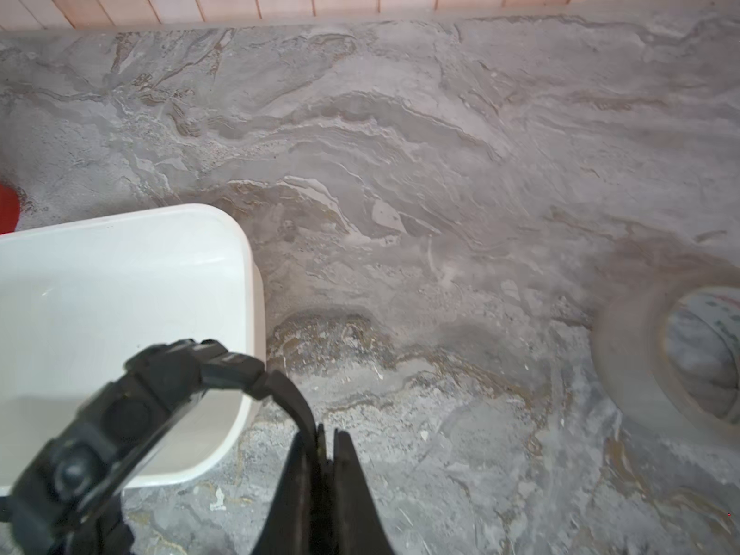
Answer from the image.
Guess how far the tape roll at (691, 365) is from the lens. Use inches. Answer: 9.1 in
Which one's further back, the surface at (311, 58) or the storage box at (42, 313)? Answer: the surface at (311, 58)
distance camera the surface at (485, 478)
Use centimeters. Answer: 22.9 cm
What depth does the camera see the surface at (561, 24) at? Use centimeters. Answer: 34.4 cm
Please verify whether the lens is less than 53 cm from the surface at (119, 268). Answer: yes
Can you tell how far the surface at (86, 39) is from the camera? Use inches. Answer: 13.9 in
